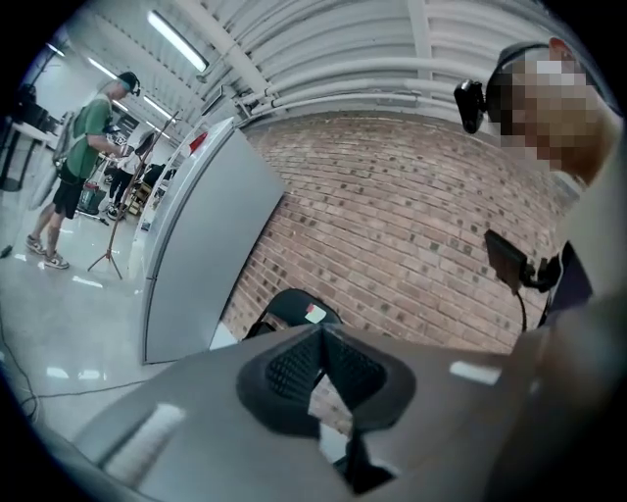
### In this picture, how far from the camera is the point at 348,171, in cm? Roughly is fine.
approximately 88 cm

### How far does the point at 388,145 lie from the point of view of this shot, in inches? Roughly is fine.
approximately 32 in

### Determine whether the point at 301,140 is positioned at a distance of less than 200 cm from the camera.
yes

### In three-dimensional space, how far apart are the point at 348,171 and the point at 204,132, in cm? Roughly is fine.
approximately 90 cm

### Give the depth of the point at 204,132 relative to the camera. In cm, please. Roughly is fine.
approximately 58 cm

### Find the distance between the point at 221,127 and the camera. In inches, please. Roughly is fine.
approximately 19 in

